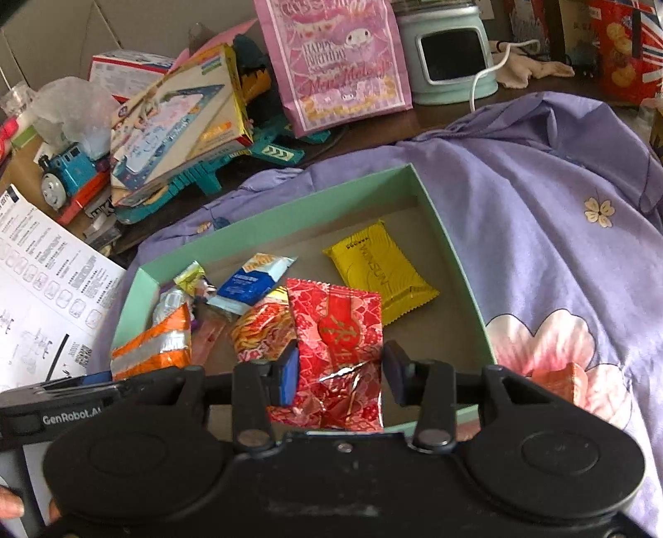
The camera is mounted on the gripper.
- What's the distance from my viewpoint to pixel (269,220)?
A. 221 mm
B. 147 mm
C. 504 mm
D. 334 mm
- D. 334 mm
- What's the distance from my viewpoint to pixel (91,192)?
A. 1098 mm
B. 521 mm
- B. 521 mm
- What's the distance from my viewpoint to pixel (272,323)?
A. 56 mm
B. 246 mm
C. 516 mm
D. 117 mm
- B. 246 mm
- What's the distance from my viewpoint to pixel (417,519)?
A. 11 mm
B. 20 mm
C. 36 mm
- C. 36 mm
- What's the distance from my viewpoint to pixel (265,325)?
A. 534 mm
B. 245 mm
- B. 245 mm
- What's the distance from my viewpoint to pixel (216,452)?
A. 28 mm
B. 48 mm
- B. 48 mm
